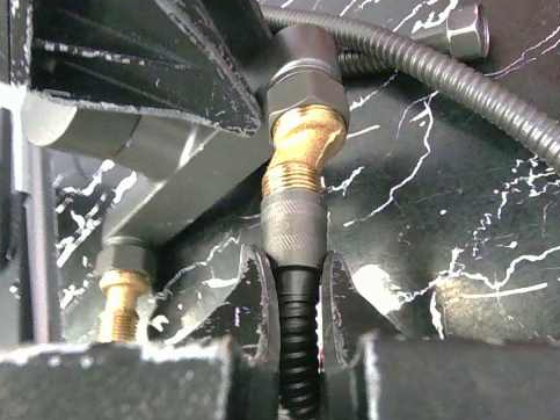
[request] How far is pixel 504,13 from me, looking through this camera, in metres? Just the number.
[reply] 0.195
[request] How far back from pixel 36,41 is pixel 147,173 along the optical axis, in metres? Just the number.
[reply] 0.076
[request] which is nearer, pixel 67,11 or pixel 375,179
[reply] pixel 67,11
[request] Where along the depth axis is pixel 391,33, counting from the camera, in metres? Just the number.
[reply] 0.193
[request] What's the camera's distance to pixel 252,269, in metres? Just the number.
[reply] 0.121
